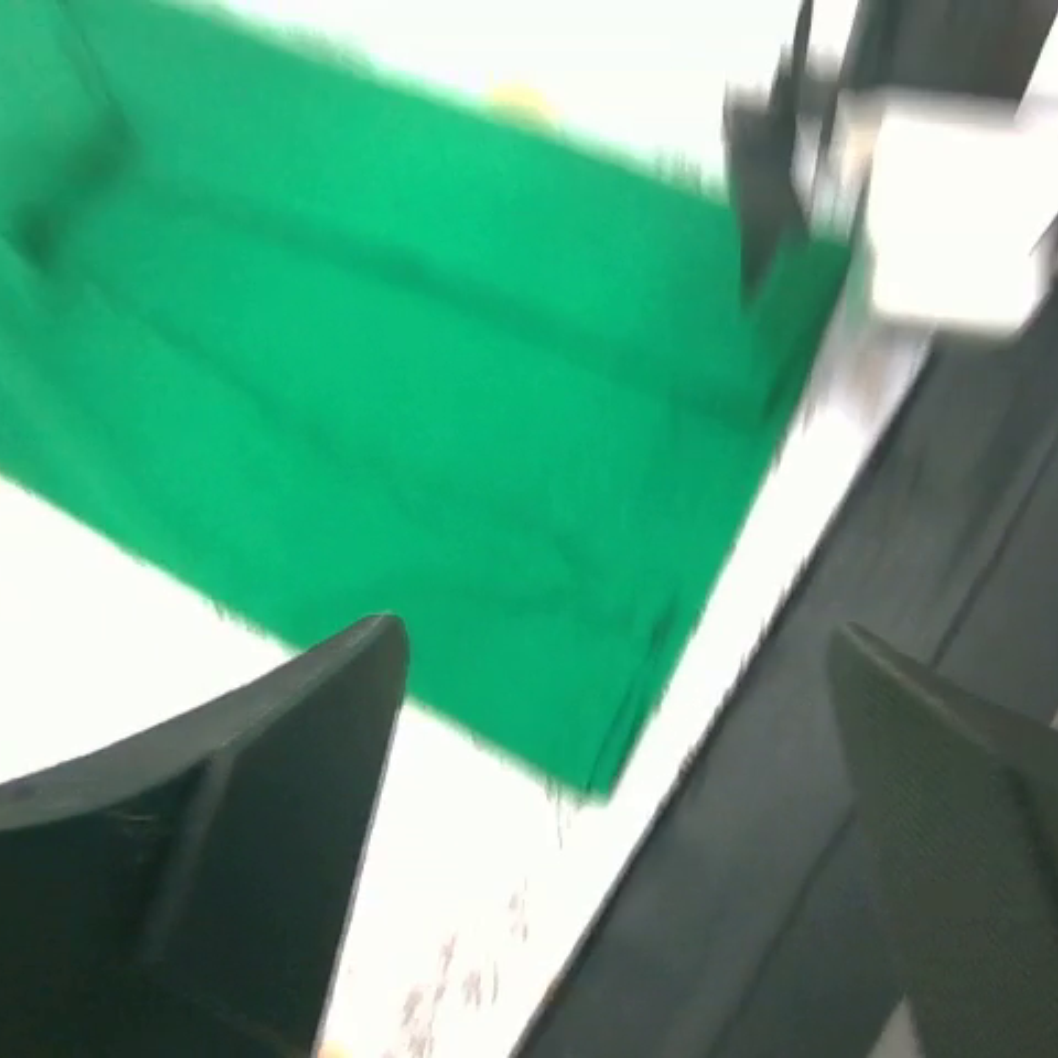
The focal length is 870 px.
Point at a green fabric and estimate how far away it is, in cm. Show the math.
Pixel: (353, 347)
Edges: (210, 595), (406, 89)
Size in the image = sqrt((406 - 210)^2 + (595 - 89)^2) = 543 px
Physical size ≈ 26.4 cm
Distance from the camera = focal length * physical size / size in the image = 870 * 26.4 / 543 = 42.3 cm
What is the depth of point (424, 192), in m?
0.416
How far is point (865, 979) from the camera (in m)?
0.357
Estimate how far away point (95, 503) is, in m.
0.397
